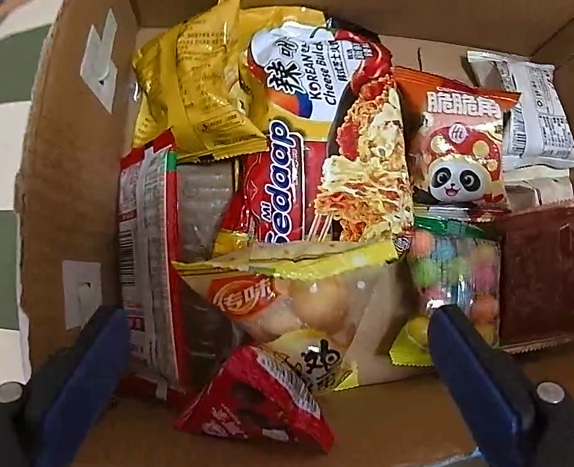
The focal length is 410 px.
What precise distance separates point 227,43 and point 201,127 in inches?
1.80

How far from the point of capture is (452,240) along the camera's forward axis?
0.225 m

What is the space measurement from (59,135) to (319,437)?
0.153 metres

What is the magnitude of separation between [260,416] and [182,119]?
13.8 cm

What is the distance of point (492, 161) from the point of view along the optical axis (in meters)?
0.211

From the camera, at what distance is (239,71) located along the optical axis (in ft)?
0.649

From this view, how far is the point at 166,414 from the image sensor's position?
0.572ft

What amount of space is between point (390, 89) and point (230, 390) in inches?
7.03

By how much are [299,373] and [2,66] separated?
0.276m

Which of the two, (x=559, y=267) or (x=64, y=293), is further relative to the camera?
(x=559, y=267)

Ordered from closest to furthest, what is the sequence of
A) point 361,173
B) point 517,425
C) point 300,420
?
point 517,425, point 300,420, point 361,173

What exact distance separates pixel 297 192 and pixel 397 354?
0.106 meters

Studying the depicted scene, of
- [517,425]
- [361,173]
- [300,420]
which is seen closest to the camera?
[517,425]

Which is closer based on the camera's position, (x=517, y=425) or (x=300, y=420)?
(x=517, y=425)

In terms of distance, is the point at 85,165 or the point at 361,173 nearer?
the point at 85,165

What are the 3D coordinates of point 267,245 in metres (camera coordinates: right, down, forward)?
(-0.008, 0.005, 0.172)

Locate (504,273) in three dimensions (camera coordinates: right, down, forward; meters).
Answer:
(0.134, 0.027, 0.223)

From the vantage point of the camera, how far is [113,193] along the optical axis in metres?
0.200

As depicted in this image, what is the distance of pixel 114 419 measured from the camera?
0.160 metres

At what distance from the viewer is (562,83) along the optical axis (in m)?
0.246

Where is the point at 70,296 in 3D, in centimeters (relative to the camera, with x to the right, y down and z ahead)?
(-8.8, 2.8, 14.7)

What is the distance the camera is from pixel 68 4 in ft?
0.418

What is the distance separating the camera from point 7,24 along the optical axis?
23.9 centimetres
